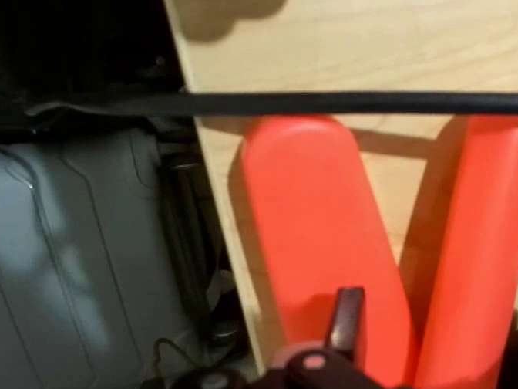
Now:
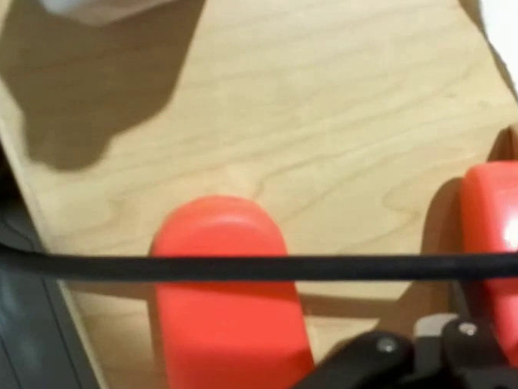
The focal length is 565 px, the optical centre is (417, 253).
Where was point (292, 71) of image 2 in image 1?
[425, 10]
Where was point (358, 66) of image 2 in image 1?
[479, 9]
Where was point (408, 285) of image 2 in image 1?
hidden
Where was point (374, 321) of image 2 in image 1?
hidden
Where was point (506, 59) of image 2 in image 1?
out of view
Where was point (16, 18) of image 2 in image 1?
out of view
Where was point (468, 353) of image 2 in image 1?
on the gripper
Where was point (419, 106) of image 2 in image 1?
out of view
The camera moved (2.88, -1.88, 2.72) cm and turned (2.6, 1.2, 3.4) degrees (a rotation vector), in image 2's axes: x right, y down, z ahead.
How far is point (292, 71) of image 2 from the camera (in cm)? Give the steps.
In image 1: (425, 10)
Lens distortion: small
Without the rotation = (425, 10) rotated by (-2.6, -1.2, -3.4) degrees = (400, 40)
Disparity in x = 400 − 292 = 108 px
Pixels from centre = 400 − 417 = -17 px
Depth = (focal length × move right − pixels from centre × move ahead) ÷ disparity = (565 × 2.88 − (-17) × 2.72) ÷ 108 = (1627.2 − (-46.24)) ÷ 108 = 1673.44 ÷ 108 = 15.5 cm
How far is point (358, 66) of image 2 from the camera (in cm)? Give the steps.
In image 1: (479, 9)
Lens distortion: small
Without the rotation = (479, 9) rotated by (-2.6, -1.2, -3.4) degrees = (453, 36)
Disparity in x = 453 − 358 = 95 px
Pixels from centre = 453 − 417 = 36 px
Depth = (focal length × move right − pixels from centre × move ahead) ÷ disparity = (565 × 2.88 − 36 × 2.72) ÷ 95 = (1627.2 − 97.92) ÷ 95 = 1529.28 ÷ 95 = 16.1 cm
